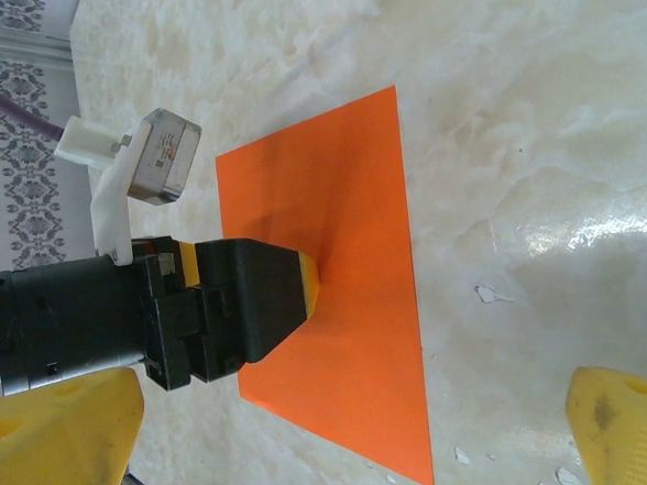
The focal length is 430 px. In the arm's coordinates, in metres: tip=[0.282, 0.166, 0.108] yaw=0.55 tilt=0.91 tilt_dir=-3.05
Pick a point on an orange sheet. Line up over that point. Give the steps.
Orange sheet: pixel (316, 188)
Spot straight below the gripper: (556, 304)
Gap right in the picture ≈ -0.142 m
Gap up in the picture ≈ 0.042 m
Picture right, in the arm's axes = (cos(yaw), sin(yaw)) = (cos(0.55), sin(0.55)) = (0.853, 0.523)
Picture up, in the arm's axes = (-sin(yaw), cos(yaw)) = (-0.523, 0.853)
Move = gap right × picture right + gap up × picture up = -0.142 × (0.853, 0.523) + 0.042 × (-0.523, 0.853) = (-0.143, -0.038) m
New position = tip + move = (0.282, 0.166) + (-0.143, -0.038) = (0.139, 0.128) m
Length of the move = √((-0.143)² + (-0.038)²) = 0.148 m
Lined up already (within 0.02 m)? 0.148 ≥ 0.02, so no
